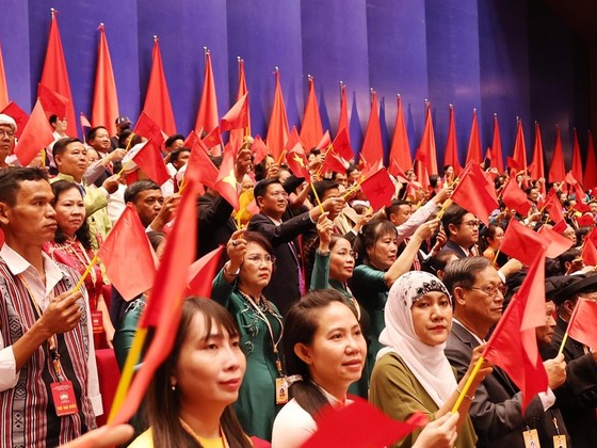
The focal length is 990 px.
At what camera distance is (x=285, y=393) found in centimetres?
301

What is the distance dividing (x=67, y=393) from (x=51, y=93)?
4.13 meters

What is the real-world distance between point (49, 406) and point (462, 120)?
10.3 m

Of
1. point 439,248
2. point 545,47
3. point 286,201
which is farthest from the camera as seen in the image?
point 545,47

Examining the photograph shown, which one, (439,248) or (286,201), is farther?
(439,248)

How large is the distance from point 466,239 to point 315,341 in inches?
103

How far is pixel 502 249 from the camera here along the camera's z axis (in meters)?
3.92

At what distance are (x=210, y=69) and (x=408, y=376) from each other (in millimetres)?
5969

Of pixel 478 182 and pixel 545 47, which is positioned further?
pixel 545 47

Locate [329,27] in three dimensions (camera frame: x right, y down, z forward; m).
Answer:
(0.32, -1.98, 9.96)

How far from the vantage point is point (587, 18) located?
14.3 m

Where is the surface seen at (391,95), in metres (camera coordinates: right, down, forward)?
(1.03, -1.42, 10.90)

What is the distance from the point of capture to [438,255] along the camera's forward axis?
14.1ft

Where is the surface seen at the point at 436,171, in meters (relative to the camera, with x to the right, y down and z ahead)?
(1.57, -0.60, 11.20)

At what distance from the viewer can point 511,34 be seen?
1329 cm

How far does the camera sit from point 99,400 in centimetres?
233

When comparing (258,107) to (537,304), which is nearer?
(537,304)

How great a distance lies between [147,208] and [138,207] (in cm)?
4

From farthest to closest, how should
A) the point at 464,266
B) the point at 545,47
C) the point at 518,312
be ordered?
the point at 545,47 > the point at 464,266 > the point at 518,312

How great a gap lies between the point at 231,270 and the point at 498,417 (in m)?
0.95

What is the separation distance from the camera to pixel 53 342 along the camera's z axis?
7.20 feet

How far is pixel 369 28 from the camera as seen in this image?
10.7 metres

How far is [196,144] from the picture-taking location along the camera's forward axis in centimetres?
363
